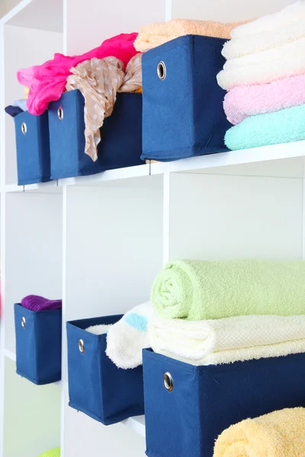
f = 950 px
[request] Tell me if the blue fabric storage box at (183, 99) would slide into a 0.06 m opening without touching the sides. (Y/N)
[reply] N.
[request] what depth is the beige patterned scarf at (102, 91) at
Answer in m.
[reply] About 2.08 m.
